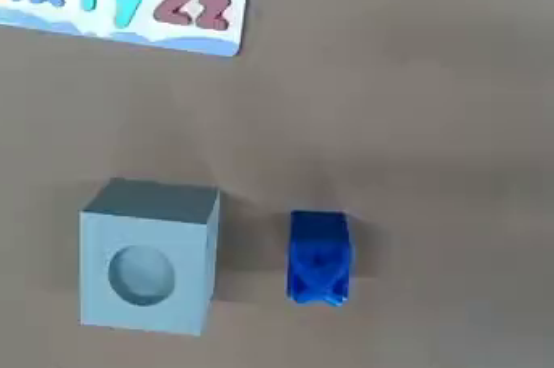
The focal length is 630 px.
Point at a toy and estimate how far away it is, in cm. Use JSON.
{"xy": [317, 257], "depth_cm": 45.5}
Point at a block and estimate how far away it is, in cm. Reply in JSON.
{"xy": [149, 280], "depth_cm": 46.8}
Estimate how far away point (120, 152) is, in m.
0.506
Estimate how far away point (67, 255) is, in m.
0.534
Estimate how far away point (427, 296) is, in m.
0.539
